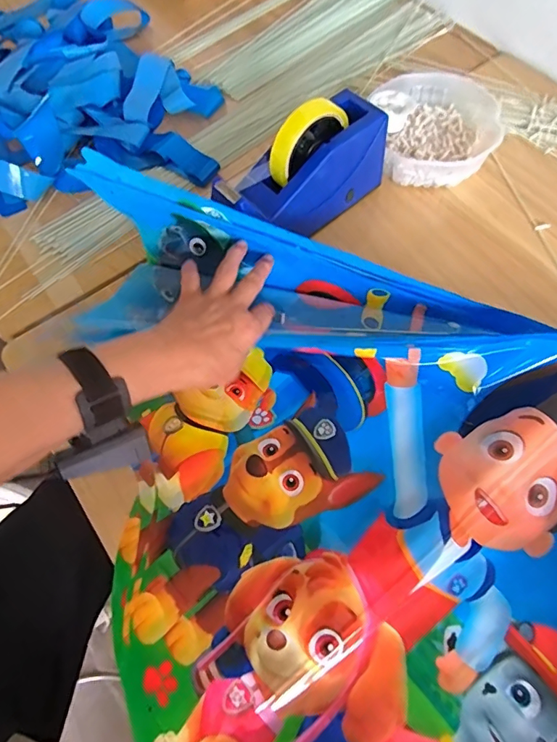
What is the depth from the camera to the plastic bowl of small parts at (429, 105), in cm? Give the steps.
Opposite edges: (370, 102), (498, 102)
Actual size across the view ≈ 15.7 cm
Size in the image = 498 - 370 = 128 px
Focal length ≈ 480 px
Distance = focal length × actual size / size in the image = 480 × 15.7 / 128 = 58.9 cm
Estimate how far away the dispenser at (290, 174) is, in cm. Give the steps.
Opposite edges: (258, 219), (377, 107)
Actual size across the view ≈ 17.1 cm
Size in the image = √((377 - 258)² + (219 - 107)²) = 163 px
Distance = focal length × actual size / size in the image = 480 × 17.1 / 163 = 50.4 cm
